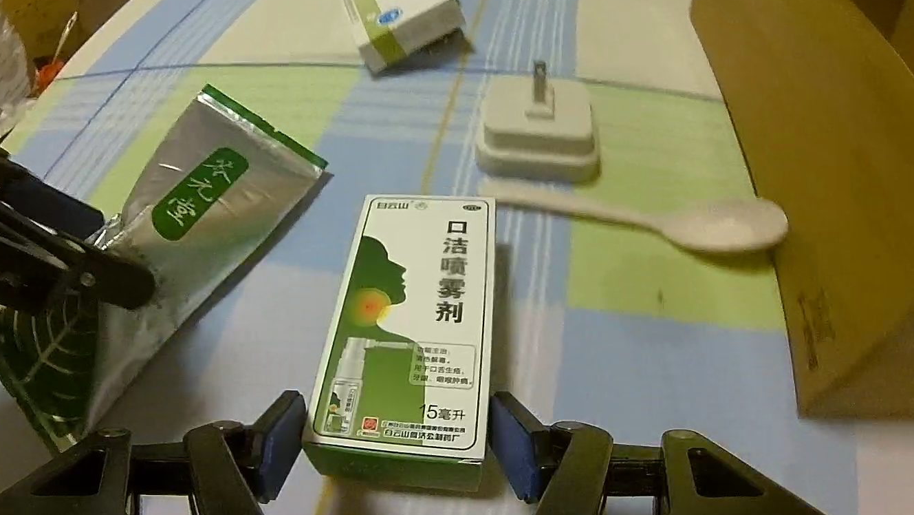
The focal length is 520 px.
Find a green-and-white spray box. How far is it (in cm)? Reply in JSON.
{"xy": [400, 394], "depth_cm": 13.7}
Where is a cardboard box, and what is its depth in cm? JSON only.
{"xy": [400, 9], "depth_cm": 30.7}
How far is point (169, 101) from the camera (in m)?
0.348
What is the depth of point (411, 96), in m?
0.308
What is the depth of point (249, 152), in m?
0.233
